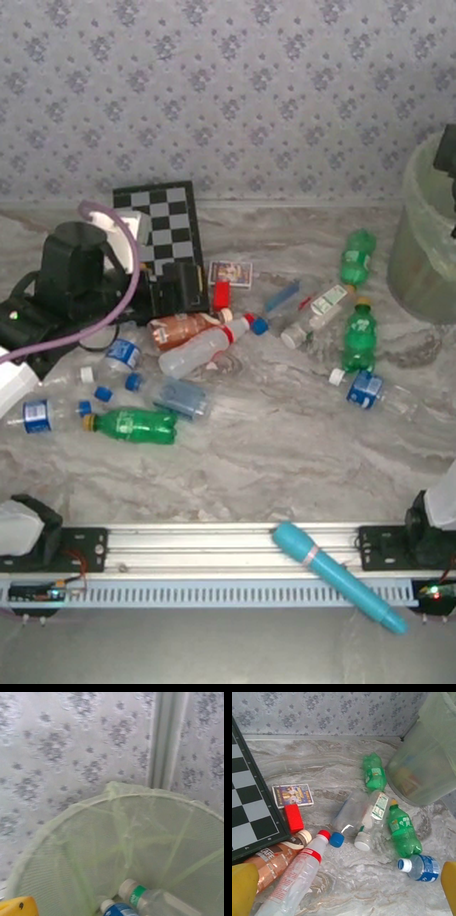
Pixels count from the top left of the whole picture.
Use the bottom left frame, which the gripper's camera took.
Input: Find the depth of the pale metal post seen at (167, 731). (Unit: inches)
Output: 15.7 inches
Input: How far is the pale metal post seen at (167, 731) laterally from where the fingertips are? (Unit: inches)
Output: Right: 1.6 inches
